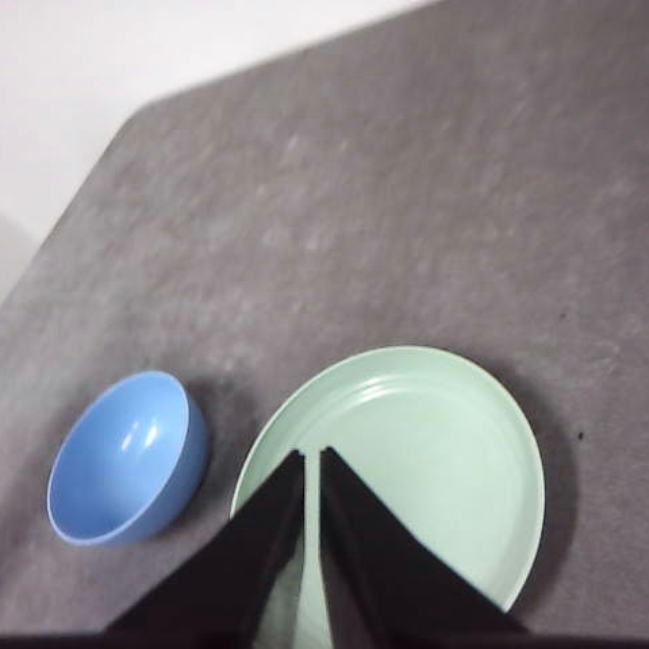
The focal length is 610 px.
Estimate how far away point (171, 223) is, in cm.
72.7
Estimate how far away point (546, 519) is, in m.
0.323
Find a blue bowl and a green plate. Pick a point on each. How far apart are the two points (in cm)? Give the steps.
Blue bowl: at (125, 457), depth ≈ 50.6 cm
Green plate: at (433, 446), depth ≈ 37.9 cm
Difference in the image plane ≈ 23.2 cm
Depth difference = 50.6 - 37.9 = 12.7 cm
Distance = √(difference in the image plane² + depth difference²) = √(23.2² + 12.7²) = 26.4 cm
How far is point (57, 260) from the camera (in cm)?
84.3
